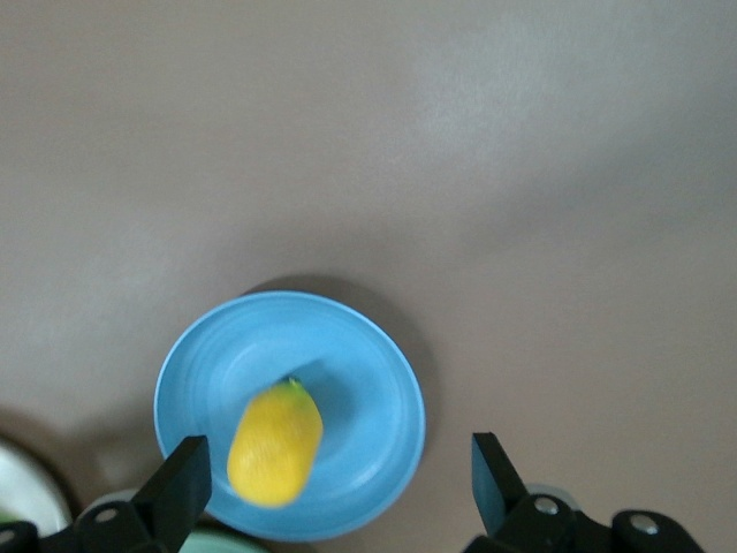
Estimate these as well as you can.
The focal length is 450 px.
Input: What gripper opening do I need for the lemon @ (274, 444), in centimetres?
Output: 6 centimetres.
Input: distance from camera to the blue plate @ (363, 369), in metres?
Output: 0.34 metres.
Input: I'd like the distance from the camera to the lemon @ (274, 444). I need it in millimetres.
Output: 298 millimetres.
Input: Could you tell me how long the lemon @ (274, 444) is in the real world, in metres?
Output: 0.09 metres.
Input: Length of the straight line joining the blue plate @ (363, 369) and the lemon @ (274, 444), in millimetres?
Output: 83 millimetres.
